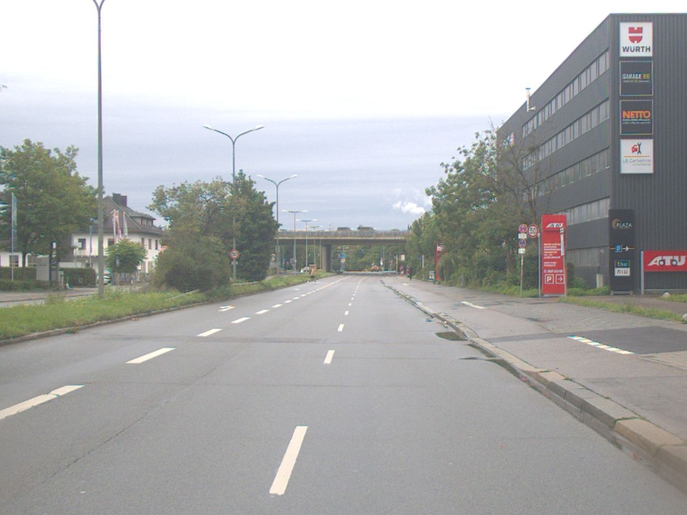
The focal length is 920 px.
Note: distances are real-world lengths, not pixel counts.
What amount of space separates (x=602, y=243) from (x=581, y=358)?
29628 mm

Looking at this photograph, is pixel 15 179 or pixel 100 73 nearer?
pixel 100 73

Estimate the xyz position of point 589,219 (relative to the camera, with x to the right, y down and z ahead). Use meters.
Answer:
(12.46, -1.85, 45.93)

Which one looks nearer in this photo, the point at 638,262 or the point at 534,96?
the point at 638,262

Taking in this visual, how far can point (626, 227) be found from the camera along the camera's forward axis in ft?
135

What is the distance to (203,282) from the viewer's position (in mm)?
42386

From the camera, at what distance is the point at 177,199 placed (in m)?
48.7

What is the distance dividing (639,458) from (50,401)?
673cm

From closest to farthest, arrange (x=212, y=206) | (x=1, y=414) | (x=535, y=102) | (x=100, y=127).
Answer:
(x=1, y=414) → (x=100, y=127) → (x=212, y=206) → (x=535, y=102)

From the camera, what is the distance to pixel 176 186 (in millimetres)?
49194

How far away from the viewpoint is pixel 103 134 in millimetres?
30042

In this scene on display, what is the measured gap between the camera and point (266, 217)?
218 feet

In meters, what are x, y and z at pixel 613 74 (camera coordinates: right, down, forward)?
(12.39, -8.00, 41.68)

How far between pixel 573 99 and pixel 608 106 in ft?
25.5

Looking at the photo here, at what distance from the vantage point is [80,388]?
11977 mm

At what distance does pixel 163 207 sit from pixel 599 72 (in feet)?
75.9

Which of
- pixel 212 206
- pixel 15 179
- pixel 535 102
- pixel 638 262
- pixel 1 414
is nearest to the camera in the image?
pixel 1 414

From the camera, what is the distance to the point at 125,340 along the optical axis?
19.8 meters

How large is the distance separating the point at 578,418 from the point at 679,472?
2505mm

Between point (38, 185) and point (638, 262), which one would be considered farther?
point (38, 185)

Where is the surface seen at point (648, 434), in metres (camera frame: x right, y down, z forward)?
(2.74, 1.51, 8.10)

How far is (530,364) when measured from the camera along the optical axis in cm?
1487

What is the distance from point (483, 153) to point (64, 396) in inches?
1803
